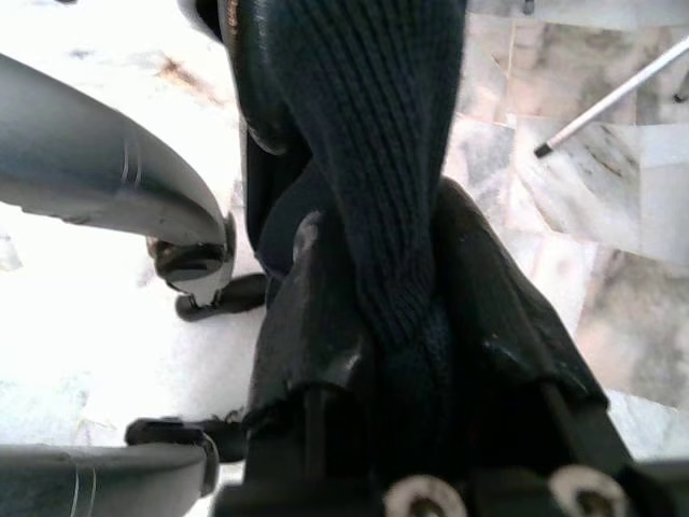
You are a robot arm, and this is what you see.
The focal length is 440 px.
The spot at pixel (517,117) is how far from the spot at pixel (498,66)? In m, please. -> Around 0.141 m.
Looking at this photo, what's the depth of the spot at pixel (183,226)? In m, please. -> Around 0.393 m.
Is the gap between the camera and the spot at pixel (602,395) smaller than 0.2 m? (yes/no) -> Yes.
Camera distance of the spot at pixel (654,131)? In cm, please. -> Around 98.0 cm.
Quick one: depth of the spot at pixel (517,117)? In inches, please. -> Around 37.9 in.
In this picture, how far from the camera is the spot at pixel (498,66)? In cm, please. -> Around 100.4 cm.
